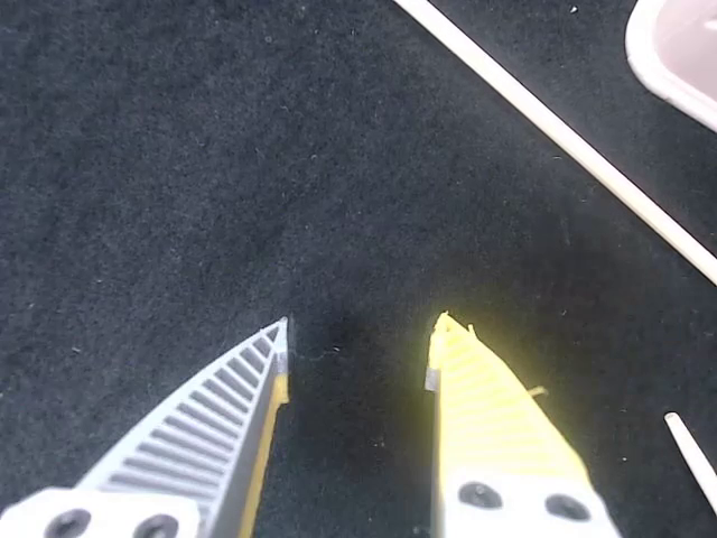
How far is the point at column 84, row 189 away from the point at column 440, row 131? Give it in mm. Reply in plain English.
approx 105 millimeters
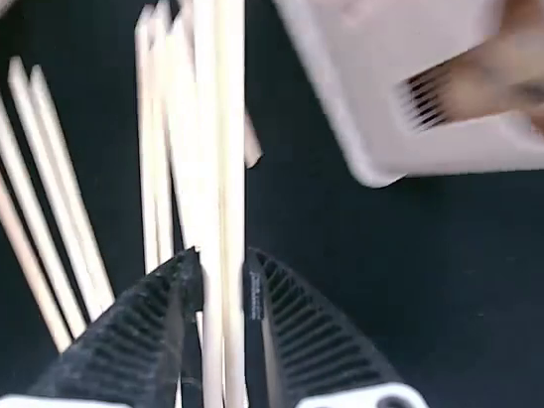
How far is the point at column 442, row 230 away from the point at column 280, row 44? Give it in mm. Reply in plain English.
approx 135 millimeters
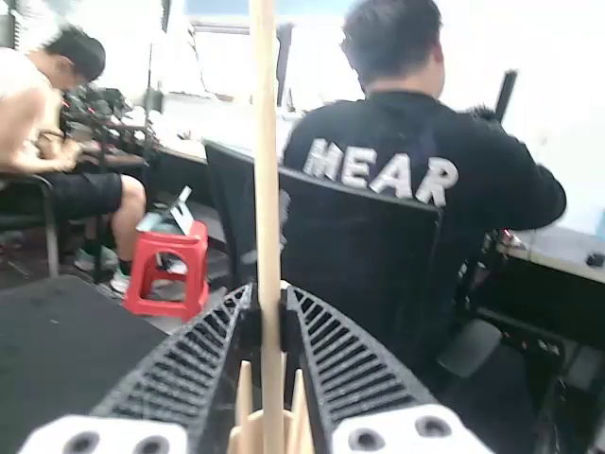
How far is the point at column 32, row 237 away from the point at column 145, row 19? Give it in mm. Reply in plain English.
approx 1379 millimeters
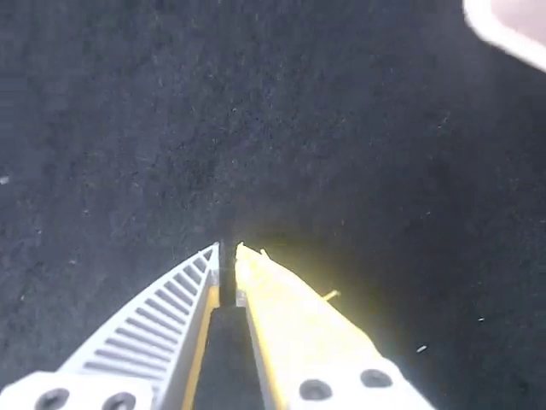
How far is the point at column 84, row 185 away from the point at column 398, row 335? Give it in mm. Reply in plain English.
approx 136 millimeters
